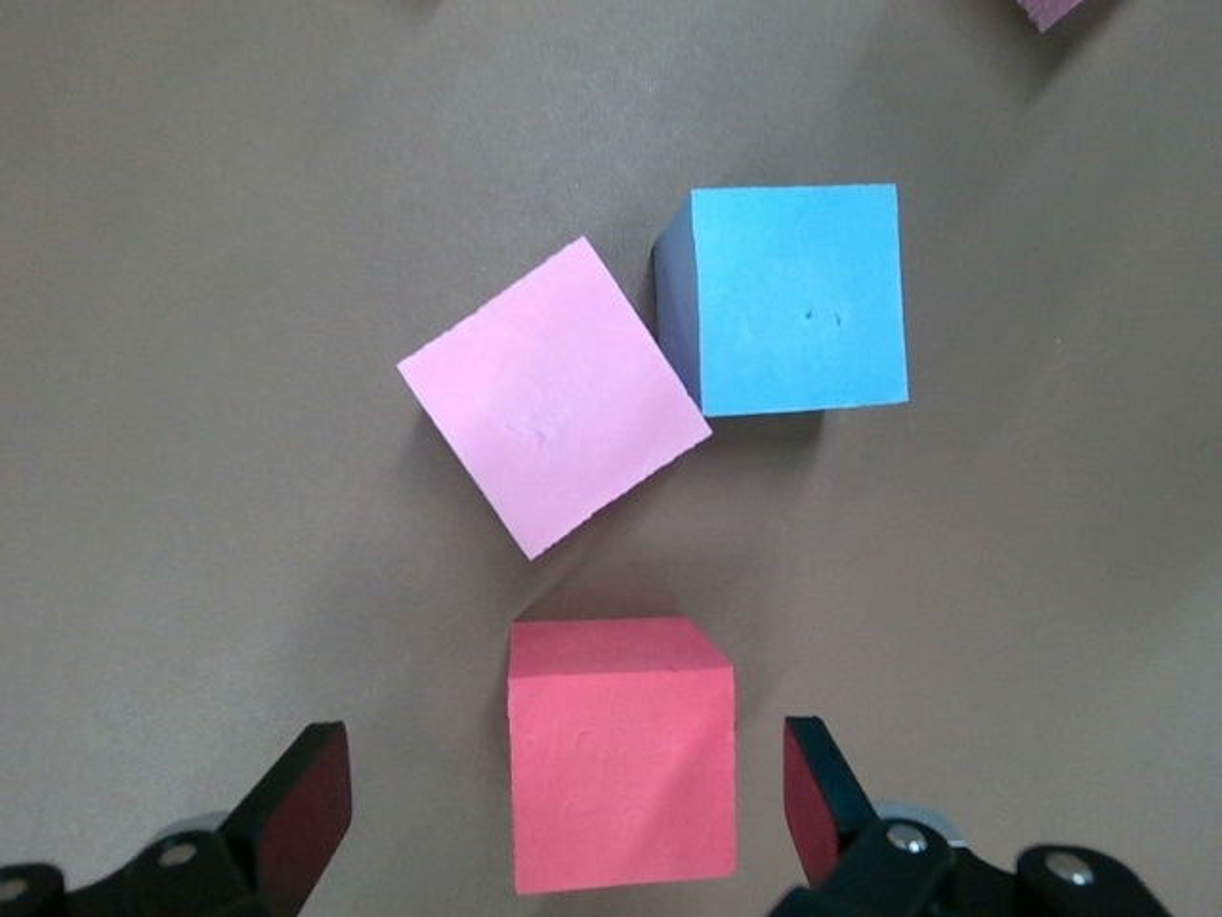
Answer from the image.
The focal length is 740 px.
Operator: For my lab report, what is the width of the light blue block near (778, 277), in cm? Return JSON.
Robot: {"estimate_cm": 7.2}
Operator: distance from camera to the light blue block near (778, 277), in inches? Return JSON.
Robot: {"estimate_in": 7.8}
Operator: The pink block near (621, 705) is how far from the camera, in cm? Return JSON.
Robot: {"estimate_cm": 20.1}
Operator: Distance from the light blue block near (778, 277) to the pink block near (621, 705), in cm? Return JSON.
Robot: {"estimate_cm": 12.3}
